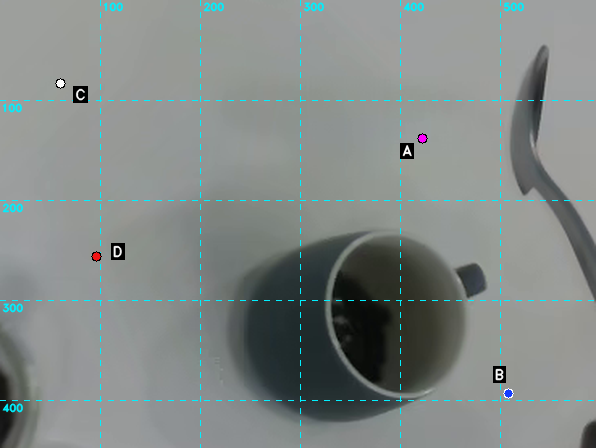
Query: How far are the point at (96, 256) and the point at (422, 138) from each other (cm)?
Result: 22.4
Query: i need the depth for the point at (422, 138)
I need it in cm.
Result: 61.3
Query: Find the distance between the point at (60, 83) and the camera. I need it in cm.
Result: 50.9
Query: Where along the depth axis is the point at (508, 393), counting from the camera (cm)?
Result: 60.0
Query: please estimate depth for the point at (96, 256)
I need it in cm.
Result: 49.7
